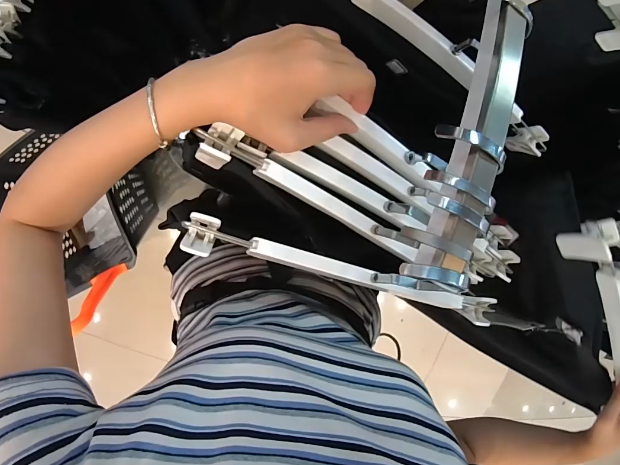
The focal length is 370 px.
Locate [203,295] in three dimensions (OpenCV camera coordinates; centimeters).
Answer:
(-13.0, 7.8, 43.2)

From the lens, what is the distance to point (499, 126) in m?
0.186

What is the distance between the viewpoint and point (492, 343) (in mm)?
504

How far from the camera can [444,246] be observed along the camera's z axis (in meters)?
0.190

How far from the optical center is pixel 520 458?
1.043ft

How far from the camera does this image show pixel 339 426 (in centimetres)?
21.2

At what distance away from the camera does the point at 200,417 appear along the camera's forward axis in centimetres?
18.5

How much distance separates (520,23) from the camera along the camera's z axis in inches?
7.10

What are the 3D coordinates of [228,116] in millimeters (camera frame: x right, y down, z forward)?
(-50, -73, 217)

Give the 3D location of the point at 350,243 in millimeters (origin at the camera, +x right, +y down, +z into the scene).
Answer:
(39, 11, 351)

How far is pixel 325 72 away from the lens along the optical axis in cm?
19.8

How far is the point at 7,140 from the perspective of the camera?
1152mm
